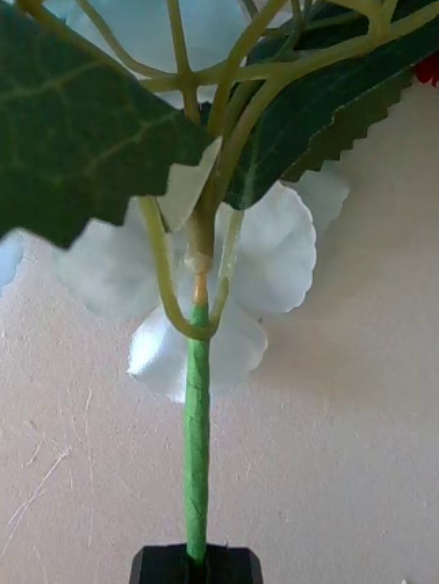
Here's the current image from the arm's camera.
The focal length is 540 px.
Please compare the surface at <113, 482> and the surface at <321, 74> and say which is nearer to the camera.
the surface at <321, 74>
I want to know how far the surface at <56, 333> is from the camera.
131 mm
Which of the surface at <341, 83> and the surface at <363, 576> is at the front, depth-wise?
the surface at <341, 83>
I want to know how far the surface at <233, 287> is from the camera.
122 mm
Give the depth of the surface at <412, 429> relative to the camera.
134 mm
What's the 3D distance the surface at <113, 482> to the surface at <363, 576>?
65 mm
